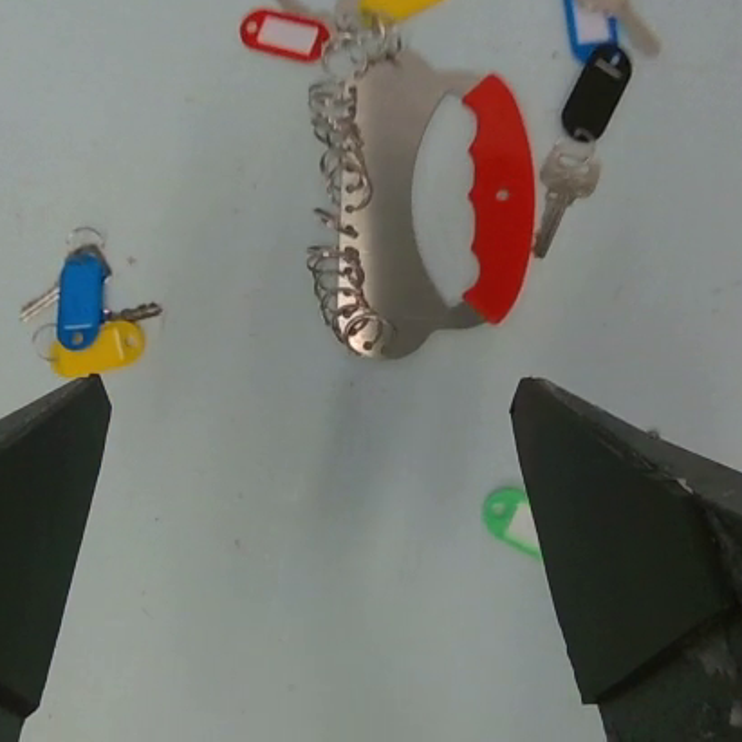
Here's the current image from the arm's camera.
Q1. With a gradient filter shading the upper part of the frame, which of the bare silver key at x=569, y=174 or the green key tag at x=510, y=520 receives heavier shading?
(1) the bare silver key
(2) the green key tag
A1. (1)

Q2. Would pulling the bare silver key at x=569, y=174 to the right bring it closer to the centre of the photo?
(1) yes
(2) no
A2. (2)

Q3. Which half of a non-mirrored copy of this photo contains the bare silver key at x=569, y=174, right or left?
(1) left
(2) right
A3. (2)

